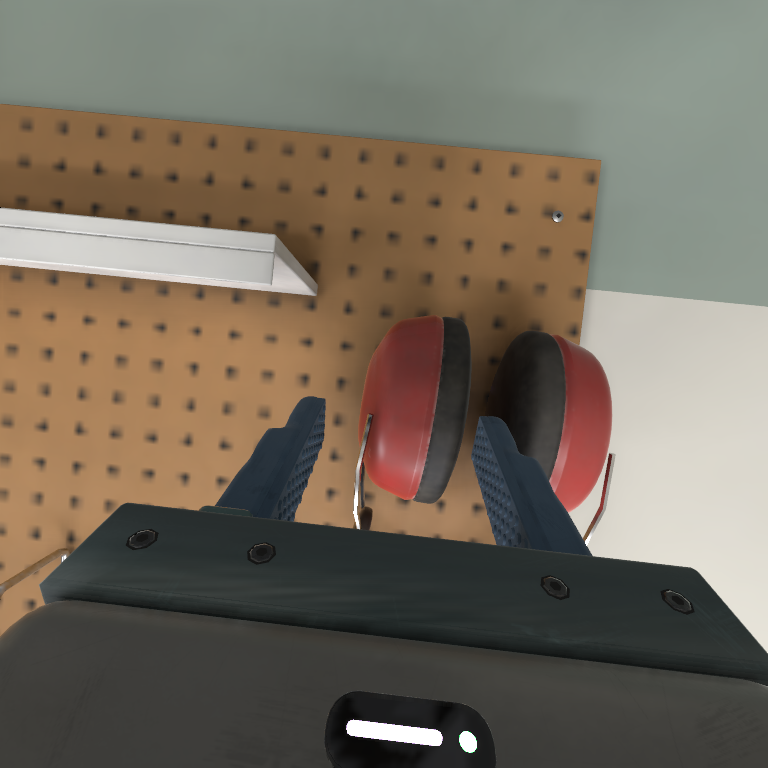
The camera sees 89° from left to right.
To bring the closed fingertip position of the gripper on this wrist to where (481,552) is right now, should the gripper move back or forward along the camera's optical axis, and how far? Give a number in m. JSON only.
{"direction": "back", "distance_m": 0.091}

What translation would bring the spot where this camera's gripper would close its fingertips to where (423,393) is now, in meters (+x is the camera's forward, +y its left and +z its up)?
(0.008, -0.011, 0.014)

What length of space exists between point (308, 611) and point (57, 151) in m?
0.35

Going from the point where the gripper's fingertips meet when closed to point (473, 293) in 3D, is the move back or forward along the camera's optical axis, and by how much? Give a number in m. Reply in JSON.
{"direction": "forward", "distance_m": 0.099}

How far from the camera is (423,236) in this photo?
0.26 metres

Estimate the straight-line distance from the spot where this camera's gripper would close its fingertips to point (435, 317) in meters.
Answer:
0.06

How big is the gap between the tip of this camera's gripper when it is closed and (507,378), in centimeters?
7.7

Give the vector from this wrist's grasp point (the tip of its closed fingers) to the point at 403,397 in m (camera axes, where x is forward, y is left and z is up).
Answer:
(0.010, -0.002, 0.012)

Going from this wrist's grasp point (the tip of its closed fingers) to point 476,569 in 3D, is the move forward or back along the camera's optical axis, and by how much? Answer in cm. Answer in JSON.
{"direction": "back", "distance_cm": 9.5}

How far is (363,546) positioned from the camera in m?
0.07

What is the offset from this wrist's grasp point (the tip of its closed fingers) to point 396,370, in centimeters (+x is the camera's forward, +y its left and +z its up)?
(1.3, 0.1, 2.4)

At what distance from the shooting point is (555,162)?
0.26 meters

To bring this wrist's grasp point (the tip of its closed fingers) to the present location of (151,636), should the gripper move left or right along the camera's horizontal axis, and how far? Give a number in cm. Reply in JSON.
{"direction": "left", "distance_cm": 3.7}

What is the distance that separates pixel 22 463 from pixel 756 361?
527 millimetres

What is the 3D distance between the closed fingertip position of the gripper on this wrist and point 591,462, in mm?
88

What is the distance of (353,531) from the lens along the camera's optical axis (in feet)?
0.24

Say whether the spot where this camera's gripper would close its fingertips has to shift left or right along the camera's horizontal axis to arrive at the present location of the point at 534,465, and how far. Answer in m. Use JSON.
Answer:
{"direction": "right", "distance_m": 0.042}

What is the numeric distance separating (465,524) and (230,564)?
229mm

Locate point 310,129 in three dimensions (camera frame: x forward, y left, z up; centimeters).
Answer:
(28.1, 5.3, 18.4)

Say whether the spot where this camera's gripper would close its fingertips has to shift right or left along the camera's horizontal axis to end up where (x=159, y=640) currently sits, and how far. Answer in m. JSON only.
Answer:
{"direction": "left", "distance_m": 0.036}
